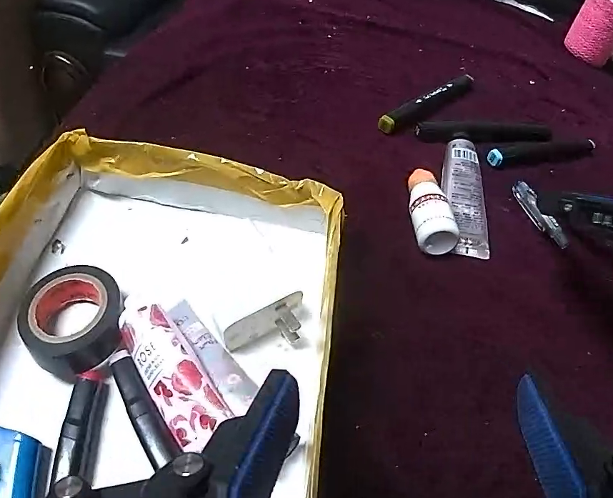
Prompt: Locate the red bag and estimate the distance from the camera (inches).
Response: red bag not found

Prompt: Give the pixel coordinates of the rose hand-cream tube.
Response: (170,379)

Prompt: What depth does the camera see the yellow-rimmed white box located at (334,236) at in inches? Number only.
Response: 8.8

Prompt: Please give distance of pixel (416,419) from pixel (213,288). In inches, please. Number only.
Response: 5.0

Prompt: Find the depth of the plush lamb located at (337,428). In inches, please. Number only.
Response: plush lamb not visible

